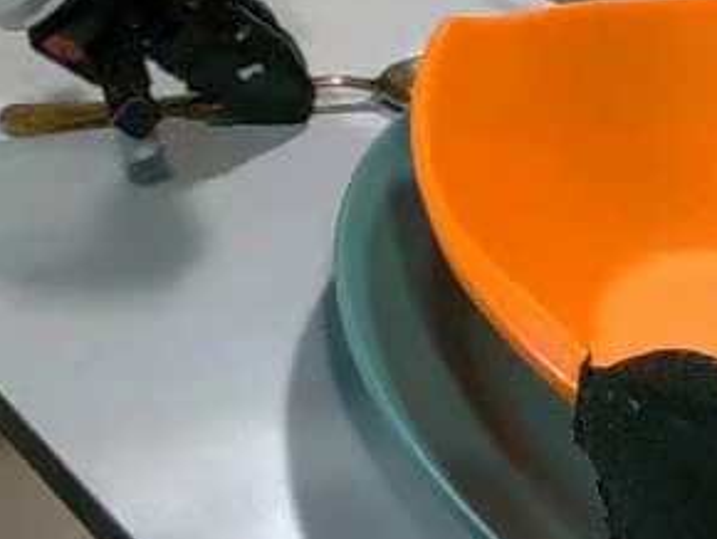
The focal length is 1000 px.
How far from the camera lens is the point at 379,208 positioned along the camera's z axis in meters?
0.25

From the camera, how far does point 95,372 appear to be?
23.9 cm

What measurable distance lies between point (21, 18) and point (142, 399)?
10.7 centimetres

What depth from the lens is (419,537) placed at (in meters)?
0.21

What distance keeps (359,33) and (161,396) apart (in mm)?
187

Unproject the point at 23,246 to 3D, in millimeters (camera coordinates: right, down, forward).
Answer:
(-94, -7, 271)

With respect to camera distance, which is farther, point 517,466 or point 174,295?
point 174,295

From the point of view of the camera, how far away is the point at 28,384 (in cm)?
23.3

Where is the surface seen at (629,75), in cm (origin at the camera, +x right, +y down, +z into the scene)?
(6.8, -4.9, 27.0)

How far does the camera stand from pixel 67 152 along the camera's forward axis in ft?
1.00

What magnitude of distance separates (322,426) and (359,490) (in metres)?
0.02

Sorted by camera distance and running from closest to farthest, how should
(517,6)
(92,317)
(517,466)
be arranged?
1. (517,466)
2. (92,317)
3. (517,6)

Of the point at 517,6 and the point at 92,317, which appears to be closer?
the point at 92,317

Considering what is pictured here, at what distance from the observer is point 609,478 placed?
0.10 meters

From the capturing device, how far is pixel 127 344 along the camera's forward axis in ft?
0.81

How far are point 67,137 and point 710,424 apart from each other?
0.26 m

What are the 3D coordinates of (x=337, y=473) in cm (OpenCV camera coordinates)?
(-0.5, 4.6, 22.5)

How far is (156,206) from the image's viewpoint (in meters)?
0.29

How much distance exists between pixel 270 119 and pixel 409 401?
146mm

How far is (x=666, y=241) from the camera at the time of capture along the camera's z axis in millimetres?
273

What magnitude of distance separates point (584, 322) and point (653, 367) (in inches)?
6.32

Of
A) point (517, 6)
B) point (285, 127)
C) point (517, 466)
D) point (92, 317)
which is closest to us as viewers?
point (517, 466)
